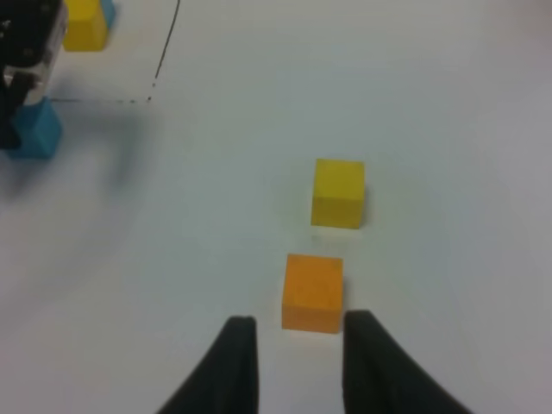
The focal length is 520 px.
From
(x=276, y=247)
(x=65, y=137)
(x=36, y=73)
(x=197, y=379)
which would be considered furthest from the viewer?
(x=65, y=137)

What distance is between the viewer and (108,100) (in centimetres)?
54.3

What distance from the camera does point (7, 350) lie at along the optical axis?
0.374m

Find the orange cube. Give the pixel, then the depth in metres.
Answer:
[311,291], 0.363 metres

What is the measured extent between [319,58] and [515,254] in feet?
0.975

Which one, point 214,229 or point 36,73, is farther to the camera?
point 214,229

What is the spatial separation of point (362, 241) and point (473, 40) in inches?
12.48

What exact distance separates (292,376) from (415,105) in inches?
12.12

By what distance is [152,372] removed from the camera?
0.364 metres

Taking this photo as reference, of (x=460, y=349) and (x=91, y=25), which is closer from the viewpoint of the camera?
(x=460, y=349)

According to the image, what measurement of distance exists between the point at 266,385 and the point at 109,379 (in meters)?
0.107

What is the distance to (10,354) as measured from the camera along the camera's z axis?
373 mm

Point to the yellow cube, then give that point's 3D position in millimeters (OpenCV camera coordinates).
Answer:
(337, 192), at (47, -12, 413)

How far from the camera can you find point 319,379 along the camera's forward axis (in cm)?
36.2

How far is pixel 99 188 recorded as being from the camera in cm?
46.9

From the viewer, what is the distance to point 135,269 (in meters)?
0.416

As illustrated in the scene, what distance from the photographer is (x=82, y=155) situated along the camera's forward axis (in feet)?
1.620

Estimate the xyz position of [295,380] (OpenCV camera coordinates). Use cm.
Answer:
(1.2, 11.8, 36.1)

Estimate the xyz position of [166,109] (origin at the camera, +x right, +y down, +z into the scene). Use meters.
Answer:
(-0.113, -0.099, 0.534)
